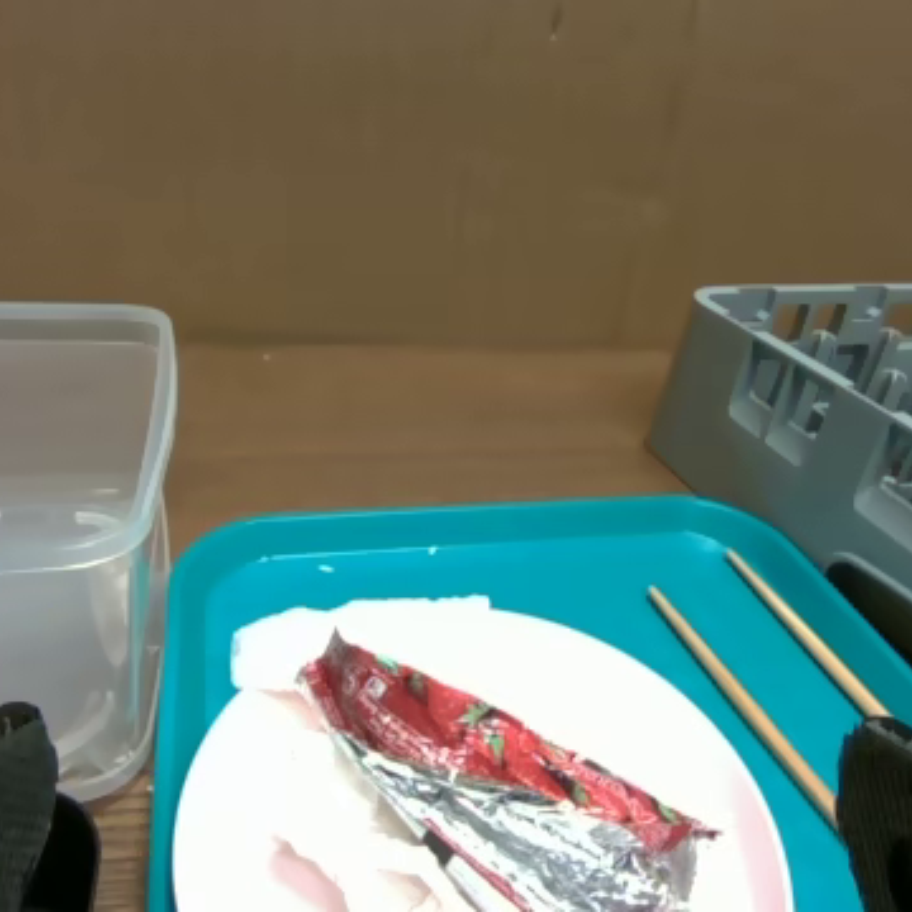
Sideways move to line up with the plate seen at 540,670, please. Round it. Write numbers in words. Right four centimetres.
fingertips to the plate seen at 540,670, forward component along the gripper's axis only? Round it. Write numbers in words. Eighteen centimetres.
